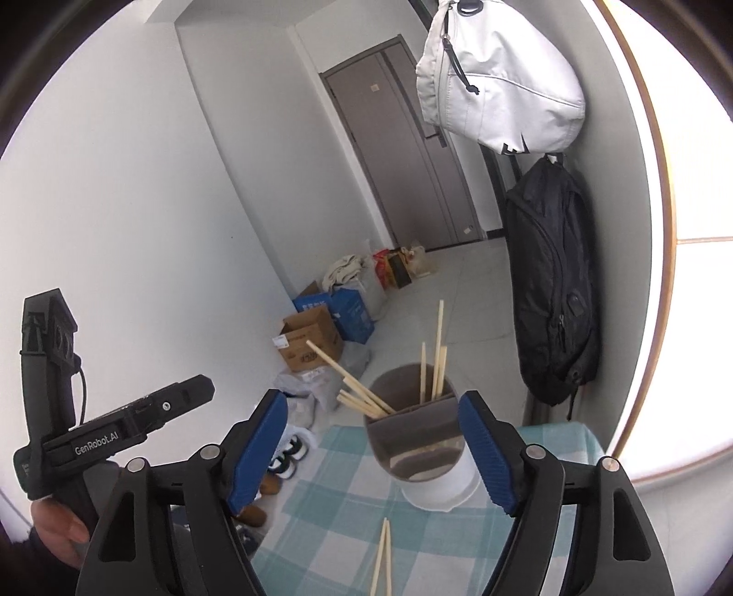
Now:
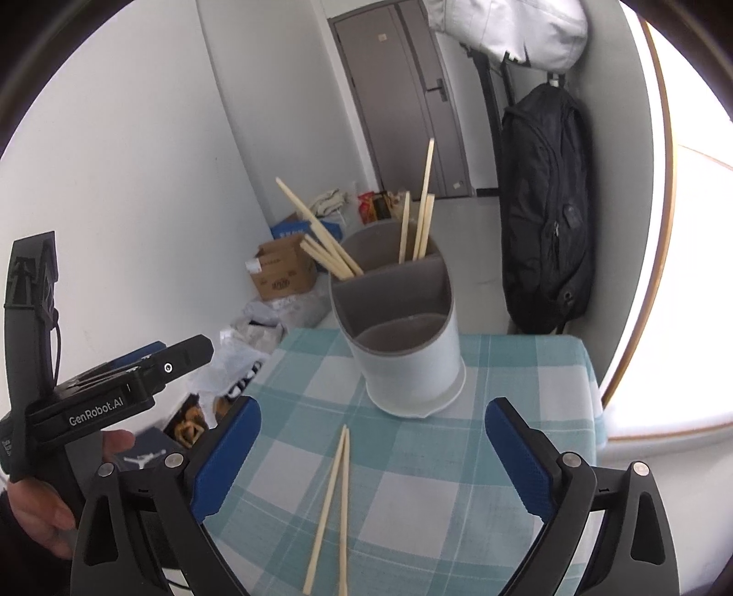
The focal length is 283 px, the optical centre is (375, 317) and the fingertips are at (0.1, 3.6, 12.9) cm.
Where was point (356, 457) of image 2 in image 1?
[396, 543]
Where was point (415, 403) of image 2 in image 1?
[440, 502]
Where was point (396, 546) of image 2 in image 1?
out of view
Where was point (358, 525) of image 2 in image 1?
[399, 592]
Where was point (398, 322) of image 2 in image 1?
[424, 451]
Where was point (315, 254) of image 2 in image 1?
[349, 404]
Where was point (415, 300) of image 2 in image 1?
[437, 428]
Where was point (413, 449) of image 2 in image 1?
[440, 534]
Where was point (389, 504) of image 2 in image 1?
[422, 576]
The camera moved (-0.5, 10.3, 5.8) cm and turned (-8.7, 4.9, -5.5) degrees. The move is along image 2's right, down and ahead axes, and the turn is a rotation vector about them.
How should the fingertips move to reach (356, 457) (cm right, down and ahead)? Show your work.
Same point in image 1: (396, 543)
Lens distortion: too large to triangulate
Estimated depth ≈ 26.5 cm
Right of the camera ≈ -1.9 cm
Down from the camera ≈ 14.4 cm
Offset = (right, down, depth) - fingertips = (-1.9, 14.4, 26.5) - (0.1, 3.6, 12.9) = (-2.0, 10.8, 13.6) cm
Between the fingers? no
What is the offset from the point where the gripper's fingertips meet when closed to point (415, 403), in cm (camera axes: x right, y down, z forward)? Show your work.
Same point in image 1: (440, 502)
Lens distortion: too large to triangulate
Estimated depth ≈ 26.9 cm
Right of the camera ≈ 4.0 cm
Down from the camera ≈ 8.5 cm
Offset = (right, down, depth) - fingertips = (4.0, 8.5, 26.9) - (0.1, 3.6, 12.9) = (3.9, 4.9, 14.0) cm
Between the fingers? no
